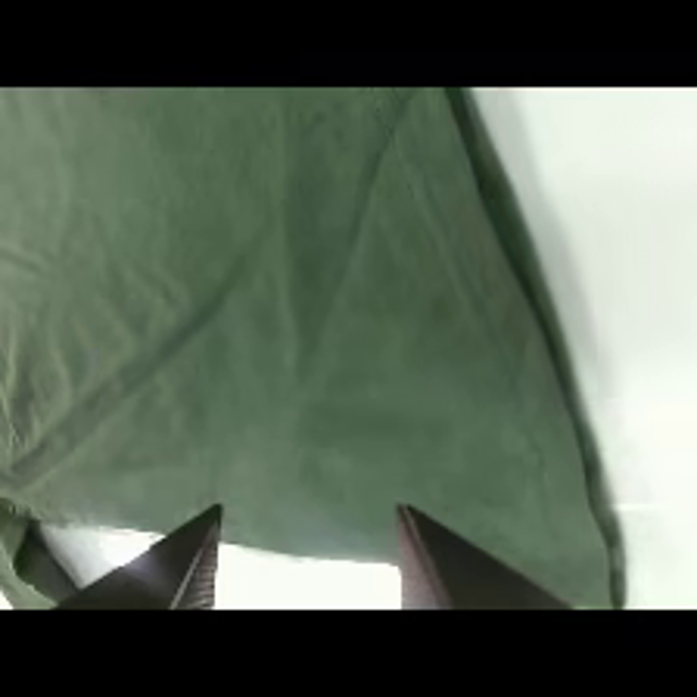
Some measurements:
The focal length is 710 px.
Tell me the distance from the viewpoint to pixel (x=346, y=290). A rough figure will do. approx. 23 centimeters
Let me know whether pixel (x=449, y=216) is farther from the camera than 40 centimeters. nope
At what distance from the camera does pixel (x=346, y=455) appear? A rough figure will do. approx. 26 centimeters
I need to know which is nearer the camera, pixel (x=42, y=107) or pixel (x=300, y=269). pixel (x=300, y=269)
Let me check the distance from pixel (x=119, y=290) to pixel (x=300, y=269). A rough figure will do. approx. 11 centimeters
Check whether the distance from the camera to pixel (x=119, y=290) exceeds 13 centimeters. yep
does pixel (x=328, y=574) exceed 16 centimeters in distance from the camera yep
